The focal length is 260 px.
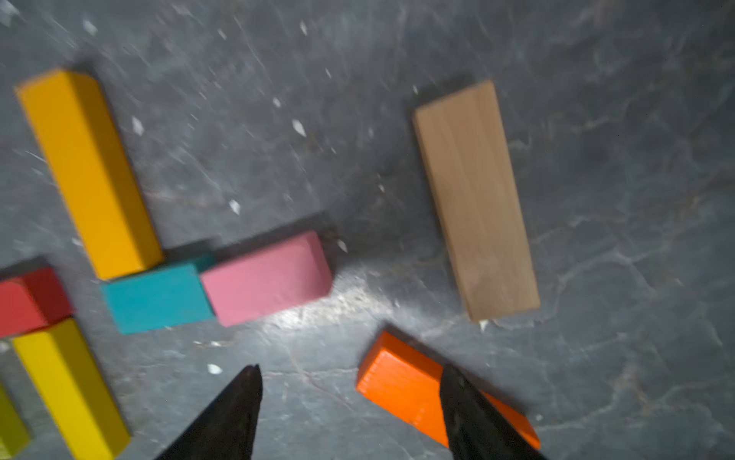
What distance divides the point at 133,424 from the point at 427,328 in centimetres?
21.4

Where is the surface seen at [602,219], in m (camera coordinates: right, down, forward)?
(0.109, -0.004, 0.115)

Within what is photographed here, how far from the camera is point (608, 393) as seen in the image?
132 millimetres

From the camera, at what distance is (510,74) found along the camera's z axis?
108 mm

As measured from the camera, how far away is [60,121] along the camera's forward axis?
0.398 feet

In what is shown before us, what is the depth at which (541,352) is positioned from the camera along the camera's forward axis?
0.432ft

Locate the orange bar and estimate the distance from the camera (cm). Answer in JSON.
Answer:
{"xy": [402, 386], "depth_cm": 13.0}

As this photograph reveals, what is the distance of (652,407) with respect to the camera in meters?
0.130

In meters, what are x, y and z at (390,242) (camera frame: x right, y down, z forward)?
(0.016, 0.006, 0.129)

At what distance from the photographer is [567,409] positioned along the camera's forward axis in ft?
0.447

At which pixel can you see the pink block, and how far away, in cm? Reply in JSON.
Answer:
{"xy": [266, 279], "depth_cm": 12.5}

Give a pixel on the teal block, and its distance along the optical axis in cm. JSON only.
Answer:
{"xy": [157, 299], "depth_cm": 13.6}

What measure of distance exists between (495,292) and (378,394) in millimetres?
76

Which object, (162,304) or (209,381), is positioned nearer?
(162,304)

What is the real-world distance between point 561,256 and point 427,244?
2.43 inches

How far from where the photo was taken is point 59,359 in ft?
0.507

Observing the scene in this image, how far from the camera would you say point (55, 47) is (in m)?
0.129

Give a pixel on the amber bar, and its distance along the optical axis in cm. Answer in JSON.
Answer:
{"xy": [89, 171], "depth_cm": 12.5}

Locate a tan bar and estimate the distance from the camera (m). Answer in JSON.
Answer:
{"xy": [474, 199], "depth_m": 0.107}

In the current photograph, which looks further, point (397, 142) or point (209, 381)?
point (209, 381)

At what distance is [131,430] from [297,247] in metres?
0.191
